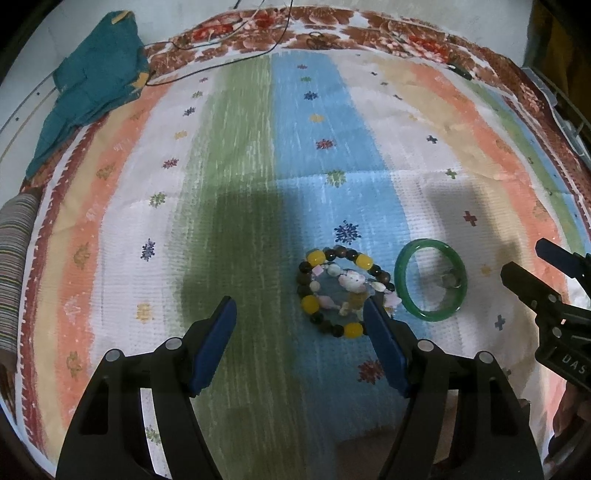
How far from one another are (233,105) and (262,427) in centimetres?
37.5

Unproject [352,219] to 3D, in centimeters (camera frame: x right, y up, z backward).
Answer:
(4.7, 2.1, -19.7)

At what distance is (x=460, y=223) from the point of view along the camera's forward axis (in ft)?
0.624

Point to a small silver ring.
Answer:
(450, 283)

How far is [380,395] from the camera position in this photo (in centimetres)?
13.6

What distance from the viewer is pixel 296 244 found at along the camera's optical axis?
188 mm

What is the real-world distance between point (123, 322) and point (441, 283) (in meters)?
0.290

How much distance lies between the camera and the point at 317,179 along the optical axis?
21.6 cm

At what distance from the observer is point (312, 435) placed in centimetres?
12.1

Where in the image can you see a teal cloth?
(92,85)

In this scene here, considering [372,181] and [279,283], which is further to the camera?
[372,181]

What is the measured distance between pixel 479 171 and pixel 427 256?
0.554ft

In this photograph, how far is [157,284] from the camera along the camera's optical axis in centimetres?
16.9

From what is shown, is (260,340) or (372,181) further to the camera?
(372,181)

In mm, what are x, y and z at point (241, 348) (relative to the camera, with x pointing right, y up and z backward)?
(-43, -77, -151)

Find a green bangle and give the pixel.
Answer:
(430, 284)

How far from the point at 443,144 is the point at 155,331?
0.383m

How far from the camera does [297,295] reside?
0.557 ft

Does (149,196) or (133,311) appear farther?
(149,196)

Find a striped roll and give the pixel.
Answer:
(14, 277)

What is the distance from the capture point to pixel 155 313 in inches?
6.26

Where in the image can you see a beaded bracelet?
(343, 291)
